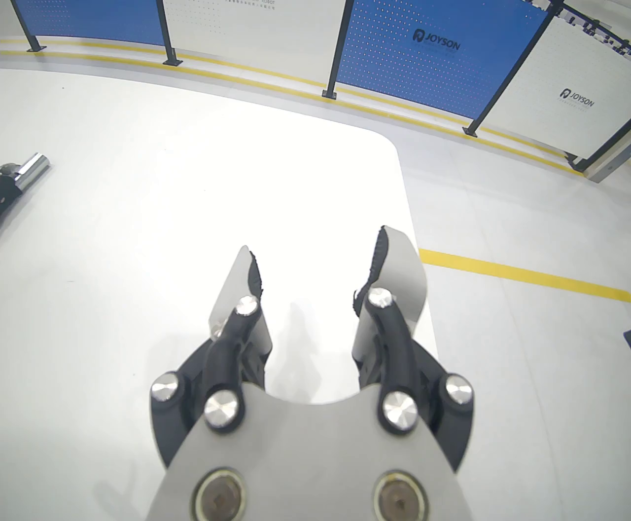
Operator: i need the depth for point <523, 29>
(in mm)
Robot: About 1731 mm from the camera.
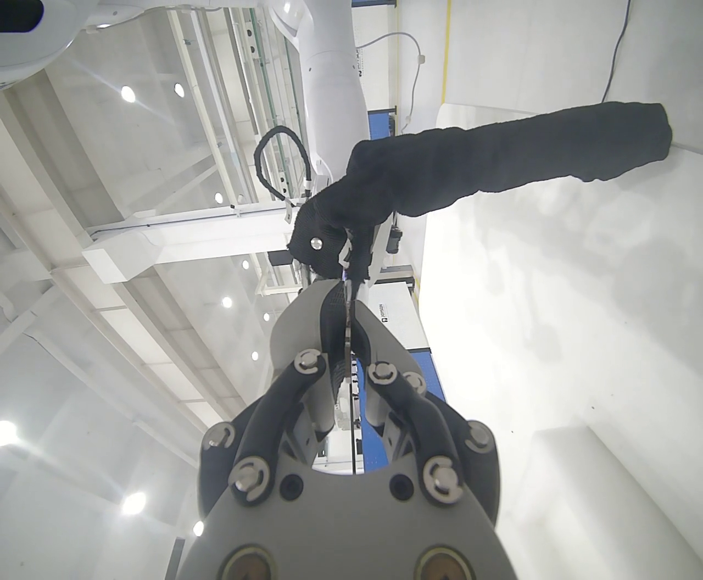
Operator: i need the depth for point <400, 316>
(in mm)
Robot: About 3295 mm from the camera.
